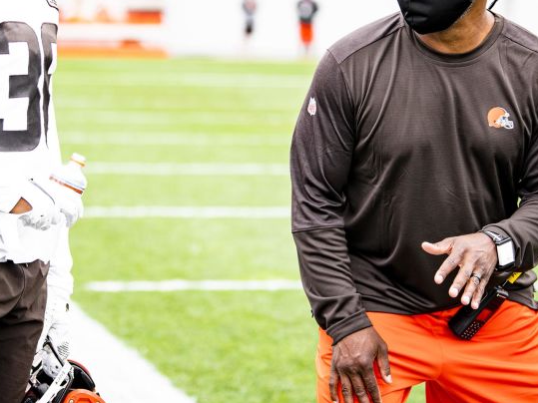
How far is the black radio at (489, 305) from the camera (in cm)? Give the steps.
Edge pixels: (514, 272), (454, 335)
Physical size ≈ 23.7 cm
Size in pixels = √((514 − 454)² + (335 − 272)²) = 87 px
Focal length ≈ 1290 px
Distance from the camera = focal length × physical size / size in pixels = 1290 × 23.7 / 87 = 351.4 cm
